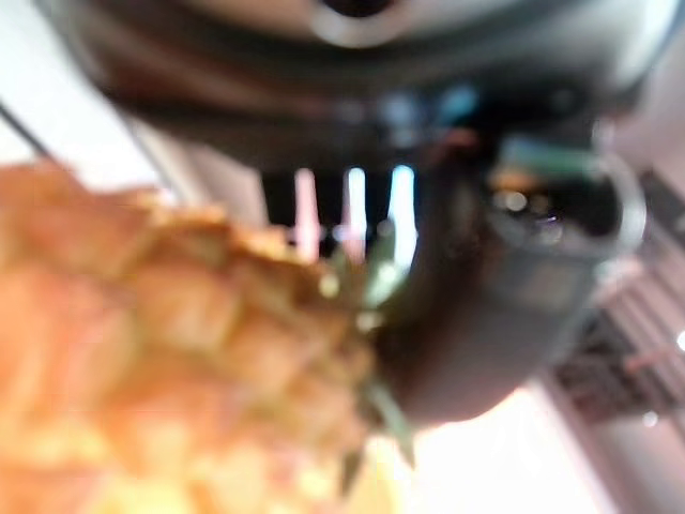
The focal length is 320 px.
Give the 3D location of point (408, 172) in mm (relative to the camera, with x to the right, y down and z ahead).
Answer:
(11, -22, 73)

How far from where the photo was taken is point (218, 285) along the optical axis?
78 mm

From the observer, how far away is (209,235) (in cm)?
9.5

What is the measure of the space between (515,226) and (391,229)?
0.047 metres

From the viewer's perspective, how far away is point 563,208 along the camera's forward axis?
76 millimetres

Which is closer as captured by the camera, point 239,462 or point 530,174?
point 530,174

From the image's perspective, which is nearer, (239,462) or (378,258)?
(239,462)

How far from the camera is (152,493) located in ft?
0.276

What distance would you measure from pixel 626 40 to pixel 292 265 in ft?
0.284

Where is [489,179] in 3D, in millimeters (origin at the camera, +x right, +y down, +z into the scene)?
(22, -15, 54)

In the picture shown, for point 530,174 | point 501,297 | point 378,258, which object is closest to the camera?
point 530,174

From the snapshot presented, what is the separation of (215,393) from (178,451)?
0.028 metres

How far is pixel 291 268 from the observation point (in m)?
0.101

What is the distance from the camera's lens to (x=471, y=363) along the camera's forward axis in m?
0.099

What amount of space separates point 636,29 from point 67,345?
0.120 meters

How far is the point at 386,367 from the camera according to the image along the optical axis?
0.093 meters

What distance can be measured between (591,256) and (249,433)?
0.094 metres

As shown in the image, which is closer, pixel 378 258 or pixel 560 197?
pixel 560 197

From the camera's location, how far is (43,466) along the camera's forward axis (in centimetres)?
7.5

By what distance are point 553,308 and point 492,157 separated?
0.182 feet

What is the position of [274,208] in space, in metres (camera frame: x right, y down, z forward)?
(-0.027, -0.020, 0.107)

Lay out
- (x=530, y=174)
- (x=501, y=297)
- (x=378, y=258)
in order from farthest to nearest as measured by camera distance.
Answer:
(x=378, y=258), (x=501, y=297), (x=530, y=174)

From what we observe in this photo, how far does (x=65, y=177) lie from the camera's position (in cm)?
9.1
